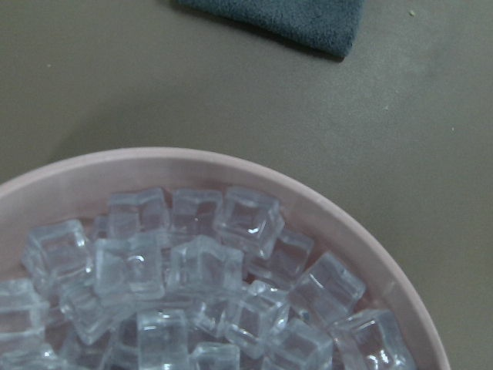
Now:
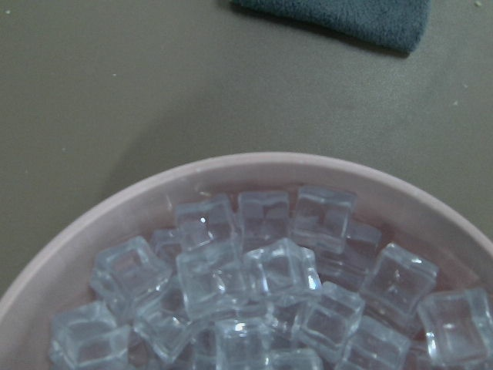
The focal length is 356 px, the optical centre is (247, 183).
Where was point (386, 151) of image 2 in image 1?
[317, 152]
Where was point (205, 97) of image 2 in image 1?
[141, 92]
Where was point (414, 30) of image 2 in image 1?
[346, 35]
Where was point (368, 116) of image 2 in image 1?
[301, 117]
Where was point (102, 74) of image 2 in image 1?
[38, 65]
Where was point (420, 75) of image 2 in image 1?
[354, 79]
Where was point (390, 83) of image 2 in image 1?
[324, 86]
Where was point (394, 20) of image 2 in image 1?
[328, 25]
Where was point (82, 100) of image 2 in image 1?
[16, 90]
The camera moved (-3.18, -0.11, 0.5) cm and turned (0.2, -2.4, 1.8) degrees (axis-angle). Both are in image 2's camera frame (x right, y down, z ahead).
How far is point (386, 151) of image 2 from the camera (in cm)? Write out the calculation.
Match in image 1: (317, 152)
Lens distortion: small
With the camera's turn undone = (317, 152) rotated by (-0.2, 2.4, -1.8) degrees = (332, 151)
Shift in x = 332 - 386 = -54 px
Pixels from centre = 332 - 247 = 85 px
Depth = (focal length * move right - pixels from centre * move ahead) / shift = (356 * (-3.18) - 85 * 0.5) / (-54) = (-1132.08 - 42.5) / (-54) = -1174.58 / (-54) = 21.8 cm
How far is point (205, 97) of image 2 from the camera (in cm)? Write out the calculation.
Match in image 1: (141, 92)
Lens distortion: small
With the camera's turn undone = (141, 92) rotated by (-0.2, 2.4, -1.8) degrees = (154, 97)
Shift in x = 154 - 205 = -51 px
Pixels from centre = 154 - 247 = -93 px
Depth = (focal length * move right - pixels from centre * move ahead) / shift = (356 * (-3.18) - (-93) * 0.5) / (-51) = (-1132.08 - (-46.5)) / (-51) = -1085.58 / (-51) = 21.3 cm
